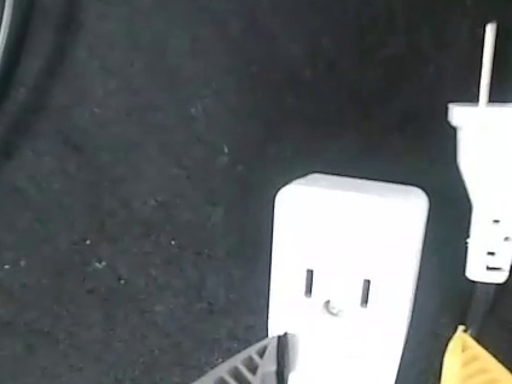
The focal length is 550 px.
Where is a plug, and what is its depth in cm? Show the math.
Position in the image: (347, 244)
Edge pixels: (269, 294), (410, 313)
Size in pixels = sqrt((410 - 269)^2 + (313 - 294)^2) = 142 px
Actual size ≈ 2.9 cm
Depth = focal length * actual size / size in pixels = 550 * 2.9 / 142 = 11.2 cm
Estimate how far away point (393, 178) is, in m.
0.123
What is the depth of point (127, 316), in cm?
13.8
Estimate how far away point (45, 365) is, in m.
0.144
